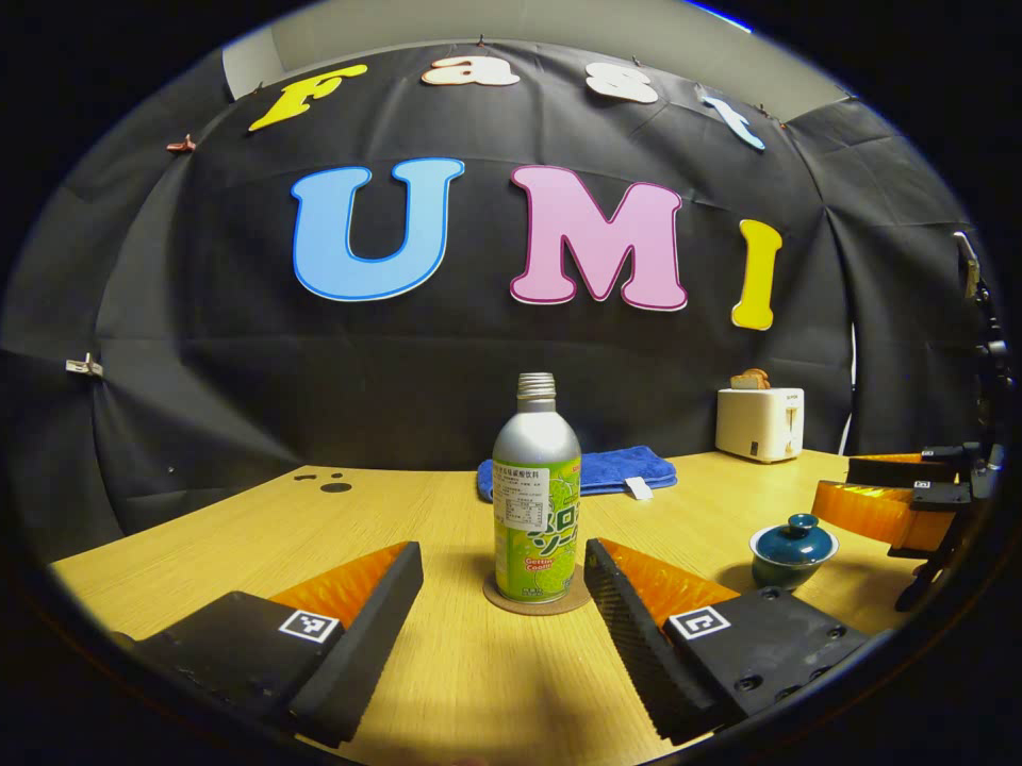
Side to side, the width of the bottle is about 57mm.
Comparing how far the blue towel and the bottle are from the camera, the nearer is the bottle.
